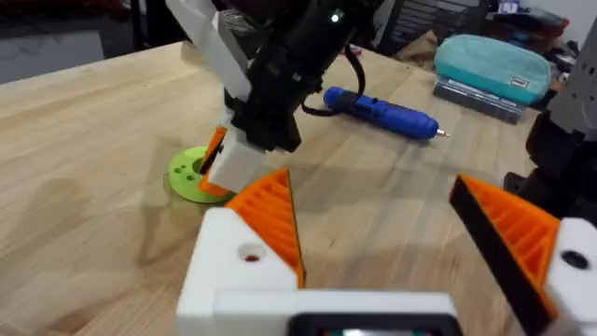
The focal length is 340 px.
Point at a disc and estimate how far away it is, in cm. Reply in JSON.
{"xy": [189, 175], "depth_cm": 38.6}
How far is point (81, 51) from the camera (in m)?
1.37
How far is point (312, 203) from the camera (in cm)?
41.6
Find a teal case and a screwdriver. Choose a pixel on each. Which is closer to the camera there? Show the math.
Teal case: pixel (493, 61), depth ≈ 74.0 cm
Screwdriver: pixel (382, 111), depth ≈ 58.4 cm
Comparison: 58.4 < 74.0
Closer to the camera: screwdriver
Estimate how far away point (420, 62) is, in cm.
151.1
